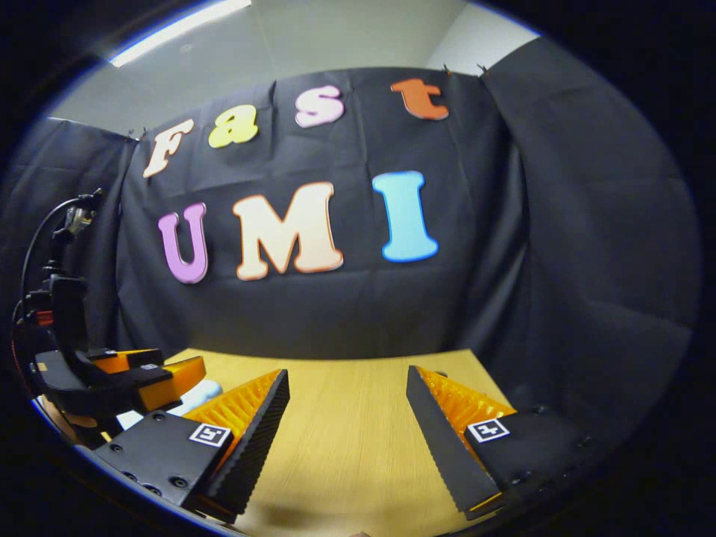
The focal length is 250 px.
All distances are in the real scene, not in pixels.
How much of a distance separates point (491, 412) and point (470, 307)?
745 millimetres

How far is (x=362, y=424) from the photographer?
42.7 centimetres

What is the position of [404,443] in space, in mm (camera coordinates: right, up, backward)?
(99, -392, -347)

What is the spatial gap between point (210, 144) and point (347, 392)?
1.187m

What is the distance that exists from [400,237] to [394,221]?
0.060m

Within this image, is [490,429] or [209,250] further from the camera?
[209,250]

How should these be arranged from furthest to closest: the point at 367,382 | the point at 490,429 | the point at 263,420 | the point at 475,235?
the point at 475,235, the point at 367,382, the point at 263,420, the point at 490,429

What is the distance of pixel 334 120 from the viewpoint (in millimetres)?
738

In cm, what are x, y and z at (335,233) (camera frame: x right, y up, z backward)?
(-7.2, 12.6, -75.4)

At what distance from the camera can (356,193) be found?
0.747 metres

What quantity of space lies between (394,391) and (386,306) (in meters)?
0.304

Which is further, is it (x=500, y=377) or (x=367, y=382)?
(x=500, y=377)

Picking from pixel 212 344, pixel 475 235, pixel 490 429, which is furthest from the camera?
pixel 212 344

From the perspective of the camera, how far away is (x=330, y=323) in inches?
30.13

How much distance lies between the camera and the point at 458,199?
0.700m

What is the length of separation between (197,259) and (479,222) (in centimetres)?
102.3

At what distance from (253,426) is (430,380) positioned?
0.099m

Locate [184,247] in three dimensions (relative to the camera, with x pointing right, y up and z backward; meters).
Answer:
(-0.694, 0.101, -0.775)

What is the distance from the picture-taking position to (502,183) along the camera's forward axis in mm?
673

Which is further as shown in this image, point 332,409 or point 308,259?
point 308,259

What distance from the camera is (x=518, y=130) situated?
570 millimetres

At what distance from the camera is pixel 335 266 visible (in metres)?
0.755

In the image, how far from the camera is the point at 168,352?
82.0cm
